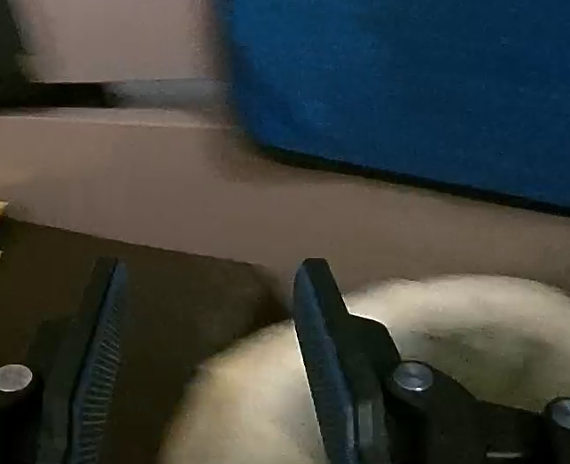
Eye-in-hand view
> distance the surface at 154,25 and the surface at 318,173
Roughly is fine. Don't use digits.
one hundred twenty-three millimetres
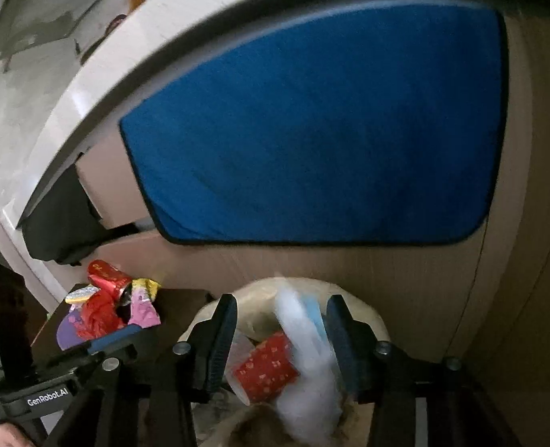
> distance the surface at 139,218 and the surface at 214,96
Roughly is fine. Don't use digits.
two hundred eight millimetres
